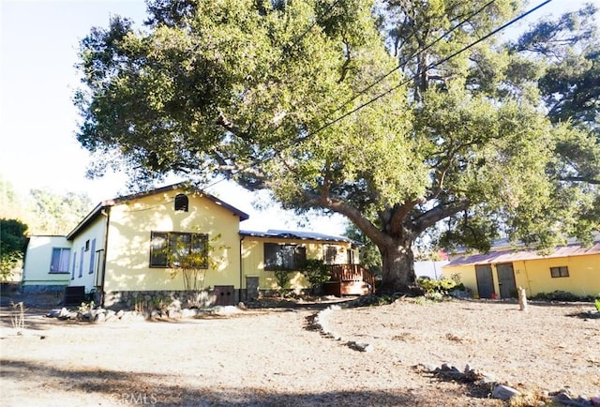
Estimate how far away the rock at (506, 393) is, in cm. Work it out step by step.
Endpoints: (492, 388), (520, 395)
Actual span ≈ 31.3 cm
Span in the image = √((520 - 492)² + (395 - 388)²) = 29 px
Focal length ≈ 400 px
Distance = focal length × actual span / span in the image = 400 × 31.3 / 29 = 431.7 cm
